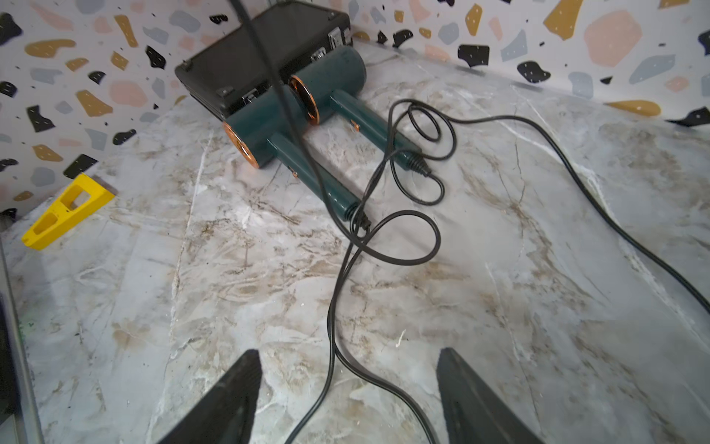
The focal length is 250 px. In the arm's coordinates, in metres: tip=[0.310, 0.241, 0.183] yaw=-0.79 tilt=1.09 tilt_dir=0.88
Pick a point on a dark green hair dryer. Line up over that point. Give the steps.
Dark green hair dryer: at (257, 127)
Where the gripper would land: (383, 390)
Offset right in the picture: about -0.150 m
Offset up in the picture: about 0.285 m
Picture right, in the arm's axes = (cos(yaw), sin(yaw)) = (cos(-0.79), sin(-0.79)) = (0.704, -0.710)
Picture up, in the arm's axes = (-sin(yaw), cos(yaw)) = (0.710, 0.704)
Move = offset right * picture right + offset up * picture up = -0.150 * (0.704, -0.710) + 0.285 * (0.710, 0.704) = (0.097, 0.307) m
Goal = tip + move = (0.310, 0.241) + (0.097, 0.307) = (0.407, 0.548) m
Distance to move = sqrt(0.097^2 + 0.307^2) = 0.322 m
Already lined up (within 0.02 m)? 0.322 >= 0.02, so no
